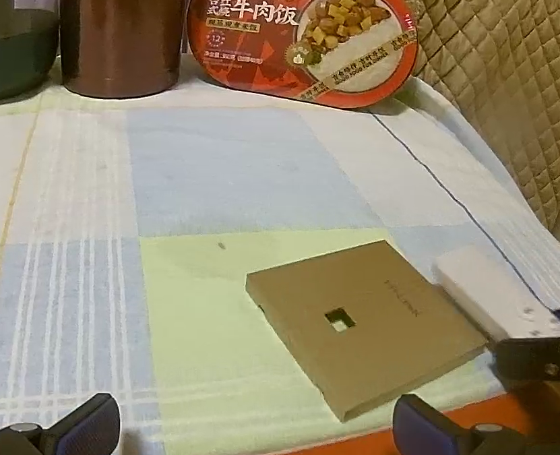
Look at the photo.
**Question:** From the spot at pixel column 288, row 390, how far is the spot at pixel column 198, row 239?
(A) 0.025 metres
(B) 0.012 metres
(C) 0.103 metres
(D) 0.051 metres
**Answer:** C

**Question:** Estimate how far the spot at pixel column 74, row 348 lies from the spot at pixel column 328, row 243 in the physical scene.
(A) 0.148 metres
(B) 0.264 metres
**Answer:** A

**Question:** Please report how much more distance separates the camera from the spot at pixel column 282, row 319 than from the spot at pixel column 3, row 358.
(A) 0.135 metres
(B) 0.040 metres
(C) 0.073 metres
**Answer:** B

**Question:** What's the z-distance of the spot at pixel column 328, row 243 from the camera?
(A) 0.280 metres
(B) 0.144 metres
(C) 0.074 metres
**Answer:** A

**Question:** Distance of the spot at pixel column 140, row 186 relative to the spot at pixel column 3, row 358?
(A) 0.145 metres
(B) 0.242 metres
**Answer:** A

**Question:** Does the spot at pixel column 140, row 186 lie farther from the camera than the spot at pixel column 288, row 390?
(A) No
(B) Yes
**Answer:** B

